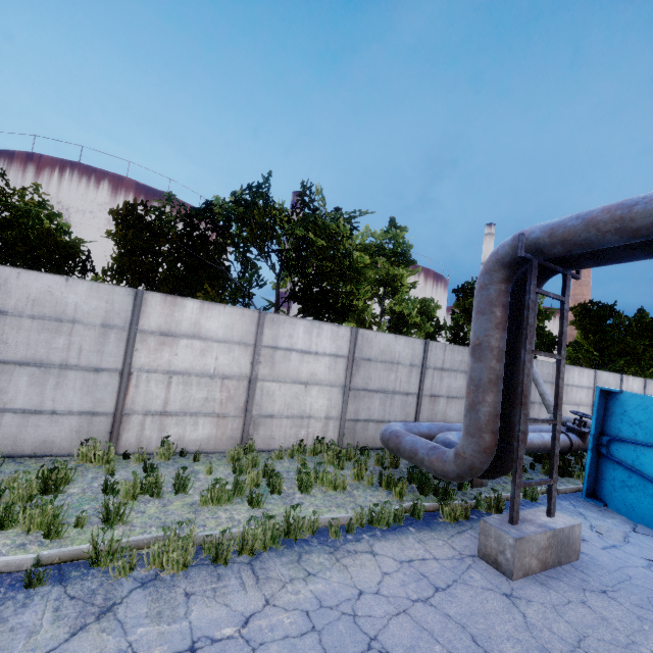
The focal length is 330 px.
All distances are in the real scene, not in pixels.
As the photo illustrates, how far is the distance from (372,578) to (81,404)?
6.65 m

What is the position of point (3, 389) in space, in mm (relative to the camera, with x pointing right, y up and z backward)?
(-6352, -1234, -6422)

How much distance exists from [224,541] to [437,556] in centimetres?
316

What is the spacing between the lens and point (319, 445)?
357 inches

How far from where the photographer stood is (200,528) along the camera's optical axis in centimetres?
491

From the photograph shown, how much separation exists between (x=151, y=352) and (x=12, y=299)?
8.83 feet

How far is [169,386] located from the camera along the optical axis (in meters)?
7.76

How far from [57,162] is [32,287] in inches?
2787

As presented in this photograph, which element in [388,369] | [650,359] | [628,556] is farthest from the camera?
[650,359]

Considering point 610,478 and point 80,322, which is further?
point 610,478

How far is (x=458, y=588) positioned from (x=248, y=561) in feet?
9.15

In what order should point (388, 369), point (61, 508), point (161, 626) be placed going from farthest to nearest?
point (388, 369) → point (61, 508) → point (161, 626)

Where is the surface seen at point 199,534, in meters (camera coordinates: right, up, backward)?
(-1.76, -2.87, -4.52)

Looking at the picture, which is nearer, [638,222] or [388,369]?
[638,222]

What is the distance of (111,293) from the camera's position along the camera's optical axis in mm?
7262

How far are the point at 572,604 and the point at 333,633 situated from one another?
130 inches

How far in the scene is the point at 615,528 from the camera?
22.4ft

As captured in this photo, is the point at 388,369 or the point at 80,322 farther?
the point at 388,369

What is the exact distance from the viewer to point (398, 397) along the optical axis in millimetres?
10773

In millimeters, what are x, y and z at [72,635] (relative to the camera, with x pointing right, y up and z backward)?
(-2316, -2819, -2982)

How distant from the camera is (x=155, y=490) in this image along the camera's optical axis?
18.2ft

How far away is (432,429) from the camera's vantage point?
28.9 feet

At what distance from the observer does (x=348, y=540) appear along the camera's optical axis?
5094 millimetres
